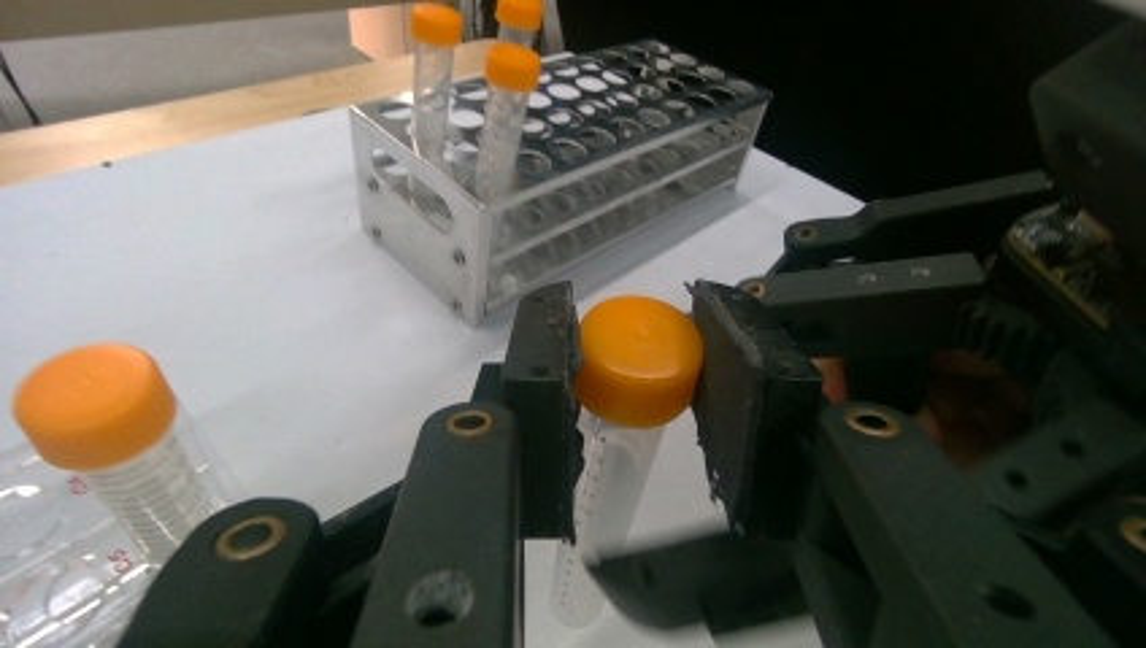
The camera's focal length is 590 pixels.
In a camera frame with z pointing forward, is the z-offset from the orange-capped tube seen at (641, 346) to the orange screw cap seen at (512, 60) negative or positive? Format: JSON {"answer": "positive"}
If the gripper always grabs whichever remaining object is closest to the camera, would it grab the orange-capped tube later than the orange screw cap seen at (512, 60)? Format: JSON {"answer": "no"}
